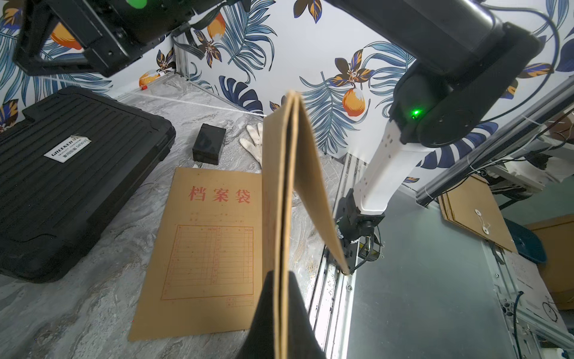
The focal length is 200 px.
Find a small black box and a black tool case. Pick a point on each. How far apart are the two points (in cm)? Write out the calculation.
Small black box: at (208, 146), depth ≈ 55.1 cm
Black tool case: at (60, 201), depth ≈ 34.5 cm
Offset across the image ≈ 20.9 cm
Depth offset = 55.1 - 34.5 = 20.6 cm
Straight-line distance = sqrt(offset across the image^2 + depth offset^2) = sqrt(20.9^2 + 20.6^2) = 29.3 cm
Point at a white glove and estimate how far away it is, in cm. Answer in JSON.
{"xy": [256, 150], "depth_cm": 64.1}
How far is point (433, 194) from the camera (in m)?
0.670
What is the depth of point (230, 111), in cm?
73.1
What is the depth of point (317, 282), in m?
0.457
